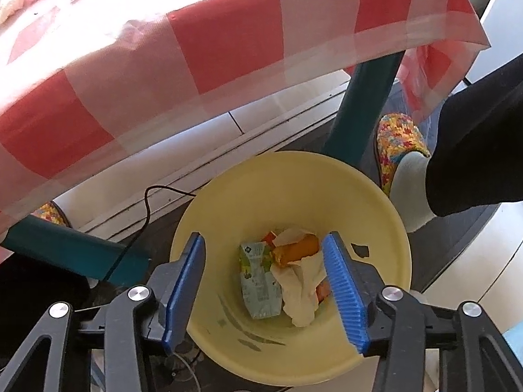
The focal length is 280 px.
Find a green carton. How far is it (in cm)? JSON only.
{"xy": [257, 282], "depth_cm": 41.2}
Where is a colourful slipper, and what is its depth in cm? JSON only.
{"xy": [400, 145], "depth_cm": 46.4}
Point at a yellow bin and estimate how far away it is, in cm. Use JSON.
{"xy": [384, 209], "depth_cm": 24.6}
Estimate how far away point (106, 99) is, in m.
0.12
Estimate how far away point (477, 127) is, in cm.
27.9
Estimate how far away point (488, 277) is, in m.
0.42
